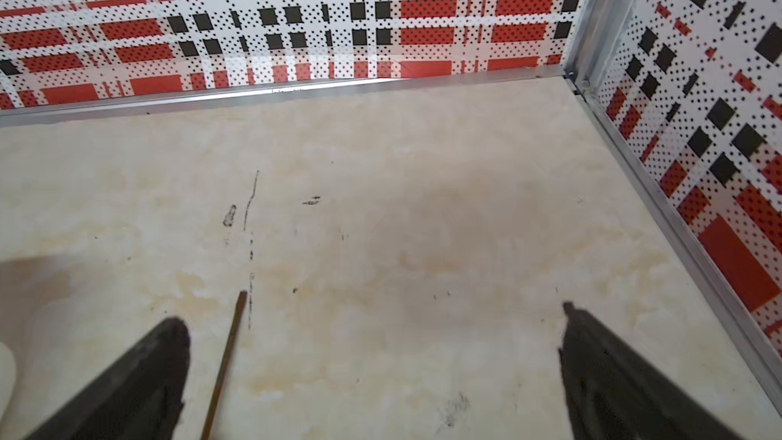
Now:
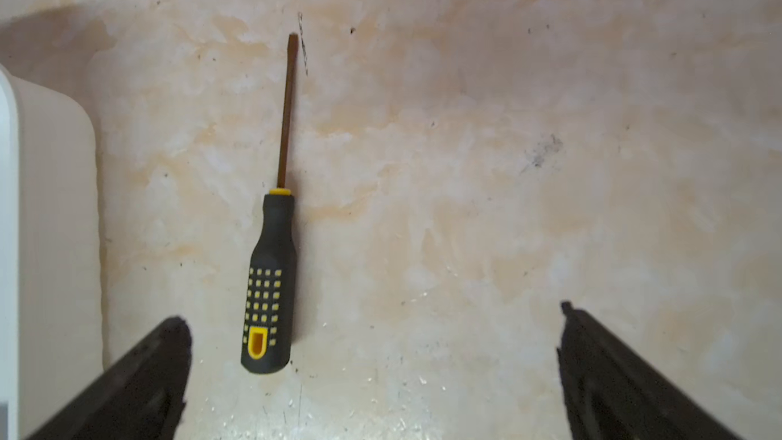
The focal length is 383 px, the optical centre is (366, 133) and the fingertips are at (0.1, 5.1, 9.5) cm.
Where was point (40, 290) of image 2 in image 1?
out of view
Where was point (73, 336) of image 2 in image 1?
out of view
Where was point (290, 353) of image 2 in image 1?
out of view
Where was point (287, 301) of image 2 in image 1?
out of view
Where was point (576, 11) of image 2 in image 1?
[467, 282]
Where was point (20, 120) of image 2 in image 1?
out of view
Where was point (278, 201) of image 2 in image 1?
out of view
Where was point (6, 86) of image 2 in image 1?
out of view
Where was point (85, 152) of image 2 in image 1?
out of view
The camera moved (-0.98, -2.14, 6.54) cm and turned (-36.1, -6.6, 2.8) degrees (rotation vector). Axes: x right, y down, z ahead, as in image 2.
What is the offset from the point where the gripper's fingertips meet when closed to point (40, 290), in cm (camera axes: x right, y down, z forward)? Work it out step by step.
In image 1: out of view, so can't triangulate
Estimated depth ≈ 21.6 cm
Right of the camera ≈ -18.5 cm
Down from the camera ≈ 8.3 cm
From the fingertips = (right, down, depth) - fingertips = (-18.5, 8.3, 21.6) - (0.1, 5.1, 9.5) = (-18.6, 3.2, 12.1) cm
Between the fingers? no
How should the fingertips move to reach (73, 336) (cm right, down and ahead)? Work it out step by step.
In image 1: out of view, so can't triangulate
Estimated depth ≈ 23.1 cm
Right of the camera ≈ -17.7 cm
Down from the camera ≈ 11.4 cm
From the fingertips = (right, down, depth) - fingertips = (-17.7, 11.4, 23.1) - (0.1, 5.1, 9.5) = (-17.8, 6.3, 13.6) cm
Between the fingers? no
